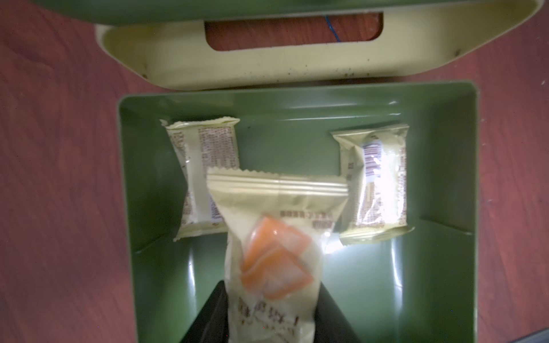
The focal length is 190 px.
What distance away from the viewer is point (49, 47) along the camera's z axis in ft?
0.48

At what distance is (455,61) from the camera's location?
147mm

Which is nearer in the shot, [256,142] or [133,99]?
[133,99]

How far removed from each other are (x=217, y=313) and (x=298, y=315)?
30 mm

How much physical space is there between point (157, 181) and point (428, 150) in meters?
0.20

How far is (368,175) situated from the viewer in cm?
13.6

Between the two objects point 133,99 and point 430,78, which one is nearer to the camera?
point 133,99

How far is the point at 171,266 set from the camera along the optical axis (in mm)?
140

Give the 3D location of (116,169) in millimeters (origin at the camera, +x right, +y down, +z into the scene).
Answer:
(-122, -3, 151)

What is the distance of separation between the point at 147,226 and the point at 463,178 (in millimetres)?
200

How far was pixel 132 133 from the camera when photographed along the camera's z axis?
0.11 m

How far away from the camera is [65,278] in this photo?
156mm

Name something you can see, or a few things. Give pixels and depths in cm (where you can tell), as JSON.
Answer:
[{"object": "open drawer", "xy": [297, 140], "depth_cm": 14.9}, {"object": "beige packet", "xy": [276, 238]}]

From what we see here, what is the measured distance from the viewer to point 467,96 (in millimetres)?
111

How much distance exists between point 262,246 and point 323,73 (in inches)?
4.97

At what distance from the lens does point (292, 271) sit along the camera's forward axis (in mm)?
68

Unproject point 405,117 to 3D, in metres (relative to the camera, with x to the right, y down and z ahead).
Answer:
(0.104, -0.041, 0.148)

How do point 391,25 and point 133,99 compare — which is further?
point 391,25
